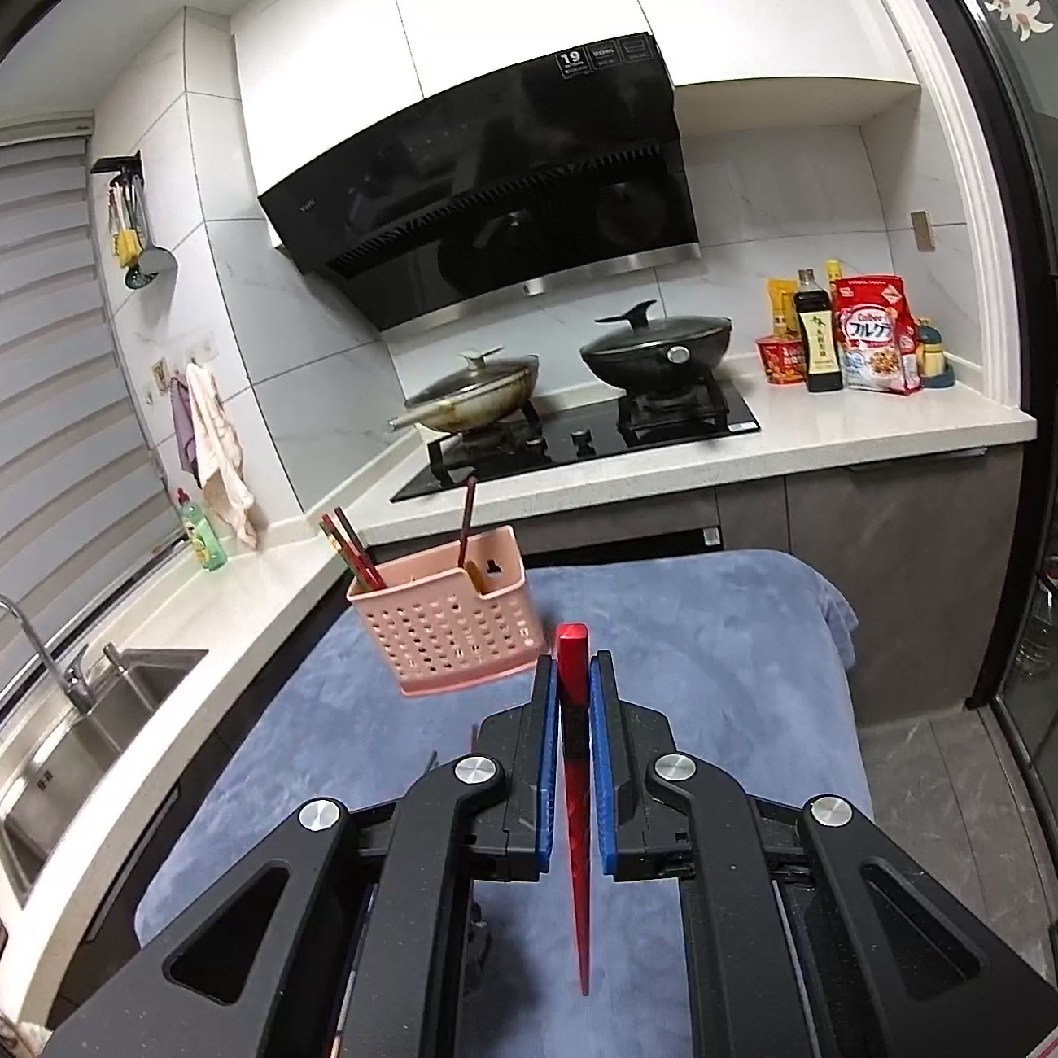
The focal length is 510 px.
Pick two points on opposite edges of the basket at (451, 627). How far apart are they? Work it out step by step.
Real size: about 15.7 cm
Opposite edges: (426, 551), (467, 686)
Size in pixels = sqrt((467 - 426)^2 + (686 - 551)^2) = 141 px
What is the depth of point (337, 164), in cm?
73.3
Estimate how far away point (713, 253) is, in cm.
108.7
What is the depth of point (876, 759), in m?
1.007
